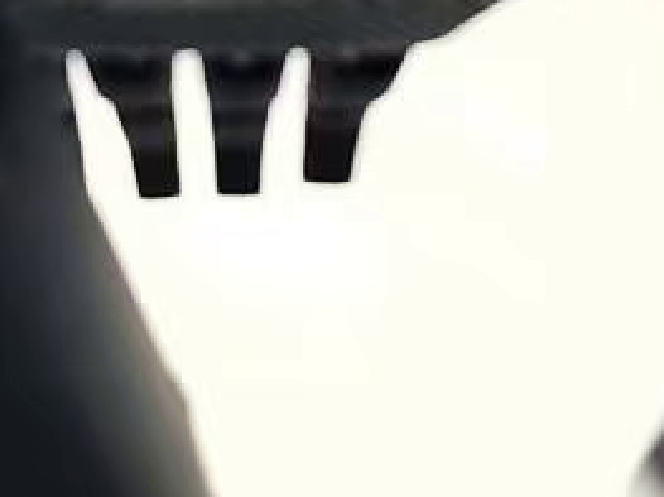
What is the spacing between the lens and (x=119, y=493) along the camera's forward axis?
0.089 m

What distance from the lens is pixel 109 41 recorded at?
0.075 metres

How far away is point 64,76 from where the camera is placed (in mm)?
77

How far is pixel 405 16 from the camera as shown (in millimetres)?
75

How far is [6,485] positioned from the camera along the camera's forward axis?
0.271ft

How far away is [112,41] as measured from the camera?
0.075m

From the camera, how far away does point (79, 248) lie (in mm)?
79

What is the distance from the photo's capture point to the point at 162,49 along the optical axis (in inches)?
3.11

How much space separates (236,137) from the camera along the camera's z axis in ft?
0.428
